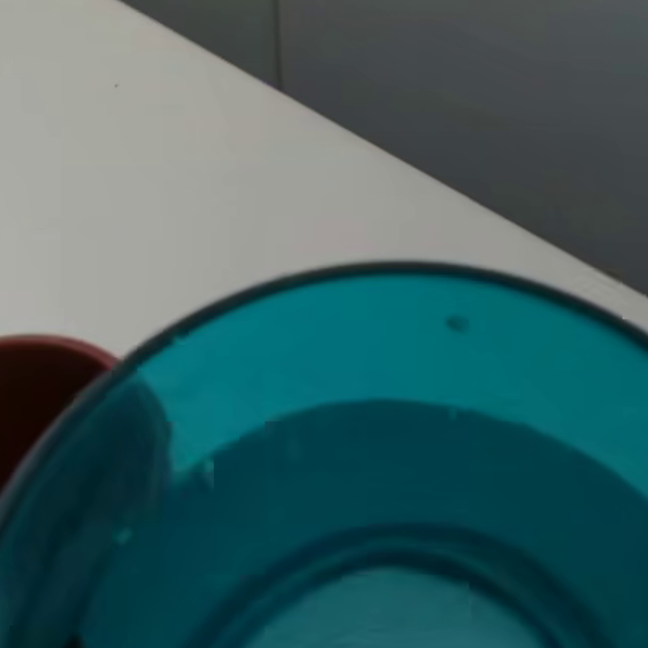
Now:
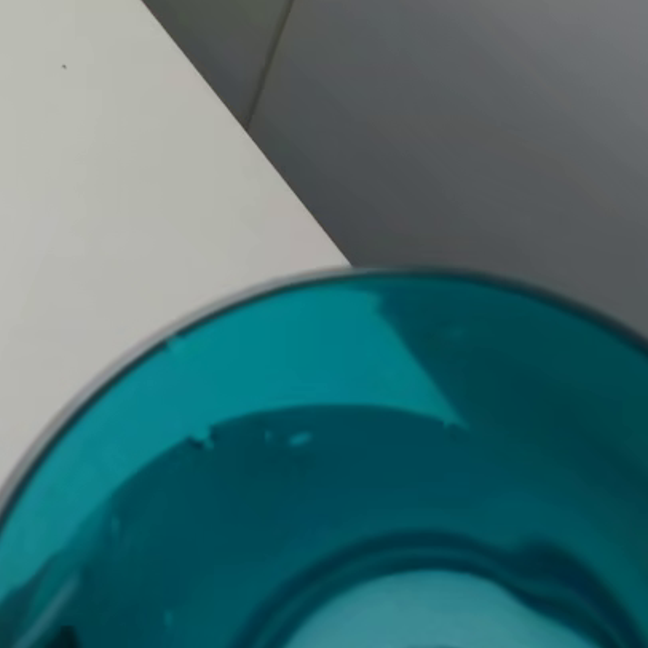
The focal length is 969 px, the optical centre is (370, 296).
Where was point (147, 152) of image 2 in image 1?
[201, 118]
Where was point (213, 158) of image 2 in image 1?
[249, 105]
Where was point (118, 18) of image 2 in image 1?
[149, 38]
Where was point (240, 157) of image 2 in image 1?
[268, 96]
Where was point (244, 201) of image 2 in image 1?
[282, 124]
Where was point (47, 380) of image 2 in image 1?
[186, 280]
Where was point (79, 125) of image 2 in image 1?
[148, 118]
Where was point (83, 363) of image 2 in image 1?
[206, 262]
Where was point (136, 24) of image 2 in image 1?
[163, 37]
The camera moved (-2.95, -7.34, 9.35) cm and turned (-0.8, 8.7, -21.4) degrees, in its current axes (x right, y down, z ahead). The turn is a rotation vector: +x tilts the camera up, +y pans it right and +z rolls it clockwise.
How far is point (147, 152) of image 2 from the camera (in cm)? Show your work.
In image 1: (201, 118)
Lens distortion: small
With the camera's turn undone = (201, 118) rotated by (0.8, -8.7, 21.4) degrees = (130, 19)
Disparity in y = 19 - 152 = -133 px
Pixels from centre = 19 - 296 = -277 px
Depth = (focal length · move down - pixels from centre · move ahead) / disparity = (969 · (-7.34) - (-277) · 9.35) / (-133) = (-7112.46 - (-2589.95)) / (-133) = -4522.51 / (-133) = 34.0 cm
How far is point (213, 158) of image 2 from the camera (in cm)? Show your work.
In image 1: (249, 105)
Lens distortion: small
With the camera's turn undone = (249, 105) rotated by (0.8, -8.7, 21.4) degrees = (182, 27)
Disparity in y = 27 - 158 = -131 px
Pixels from centre = 27 - 296 = -269 px
Depth = (focal length · move down - pixels from centre · move ahead) / disparity = (969 · (-7.34) - (-269) · 9.35) / (-131) = (-7112.46 - (-2515.15)) / (-131) = -4597.31 / (-131) = 35.1 cm
